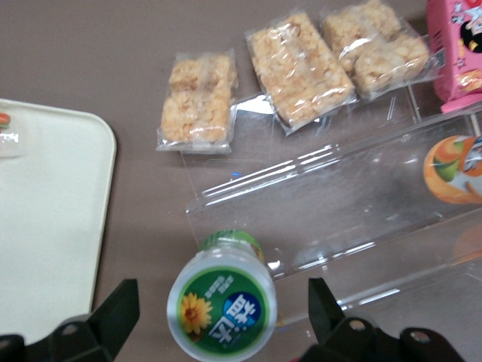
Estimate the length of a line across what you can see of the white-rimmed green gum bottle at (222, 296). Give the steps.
True size ≈ 5.3 cm
Edges: (169, 296), (276, 296)
Apparent size = 276 - 169 = 107 px
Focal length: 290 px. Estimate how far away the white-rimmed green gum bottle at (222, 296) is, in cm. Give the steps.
Depth = focal length · true size / apparent size = 290 · 5.3 / 107 = 14.4 cm
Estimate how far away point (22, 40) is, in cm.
31.3
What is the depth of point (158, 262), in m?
0.312
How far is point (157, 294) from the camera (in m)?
0.312
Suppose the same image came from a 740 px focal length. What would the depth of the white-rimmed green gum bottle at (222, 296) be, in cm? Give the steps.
Depth = focal length · true size / apparent size = 740 · 5.3 / 107 = 36.7 cm
